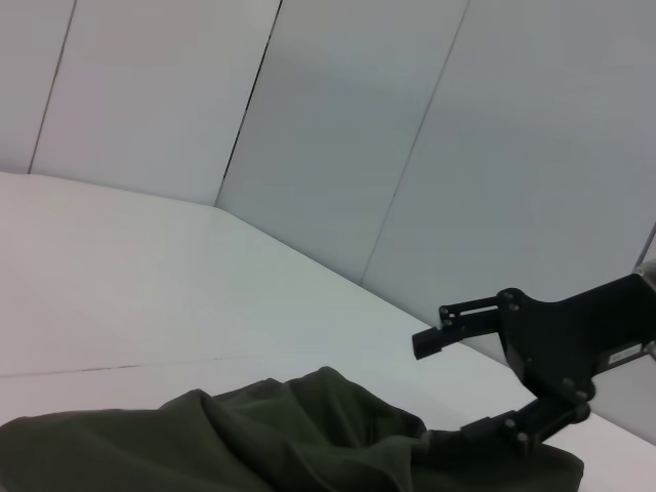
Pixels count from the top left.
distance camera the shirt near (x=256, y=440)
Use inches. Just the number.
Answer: 14.9
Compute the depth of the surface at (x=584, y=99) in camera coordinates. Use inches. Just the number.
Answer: 33.8
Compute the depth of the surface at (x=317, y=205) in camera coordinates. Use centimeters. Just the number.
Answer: 111.3
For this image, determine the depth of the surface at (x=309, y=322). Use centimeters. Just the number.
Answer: 76.2
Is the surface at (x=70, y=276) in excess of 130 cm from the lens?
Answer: no
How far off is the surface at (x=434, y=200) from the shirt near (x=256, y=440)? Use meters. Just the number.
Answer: 0.671
